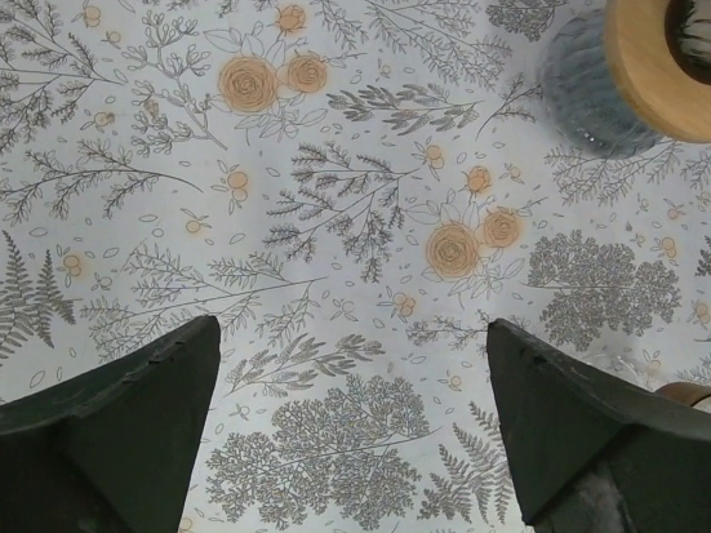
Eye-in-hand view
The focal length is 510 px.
fingertip plane to the round wooden collar at [692, 111]:
0.162 metres
required lateral move for the round wooden collar at [692, 111]:
right
